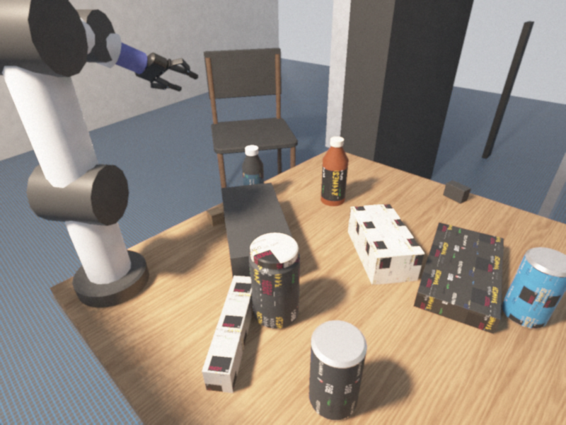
the can seen at [536, 287] observed depth	54.0 cm.
the spot at [53, 387] observed depth	123.7 cm.
the block seen at [456, 191] observed depth	90.1 cm.
the spot at [375, 108] observed depth	160.2 cm.
